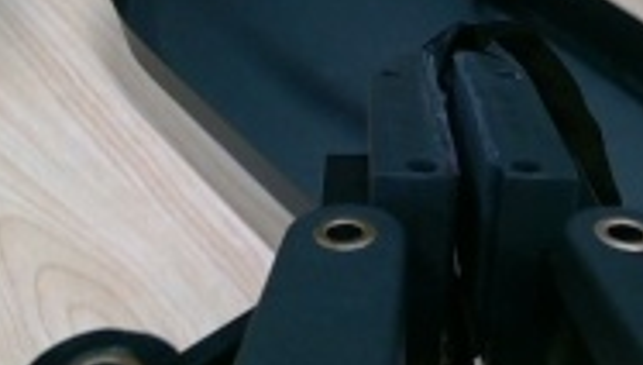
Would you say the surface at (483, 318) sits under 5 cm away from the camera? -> no
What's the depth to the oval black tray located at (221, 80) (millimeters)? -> around 328 mm
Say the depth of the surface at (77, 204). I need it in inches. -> around 11.7 in
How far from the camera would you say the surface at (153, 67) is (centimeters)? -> around 31.5 cm
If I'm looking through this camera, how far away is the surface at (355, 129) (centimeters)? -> around 30.6 cm
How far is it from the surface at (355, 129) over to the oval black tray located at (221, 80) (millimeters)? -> around 66 mm
